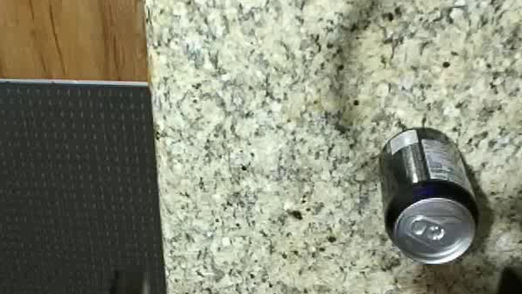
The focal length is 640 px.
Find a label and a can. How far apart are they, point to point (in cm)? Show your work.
Label: at (441, 156), depth: about 48.4 cm
Can: at (430, 209), depth: about 44.5 cm
Offset in the image plane: about 4.7 cm
Depth offset = 48.4 - 44.5 = 3.9 cm
Distance = sqrt(offset in the image plane^2 + depth offset^2) = sqrt(4.7^2 + 3.9^2) = 6.1 cm
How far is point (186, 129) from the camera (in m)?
0.578
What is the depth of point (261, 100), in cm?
55.1
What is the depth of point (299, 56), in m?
0.527
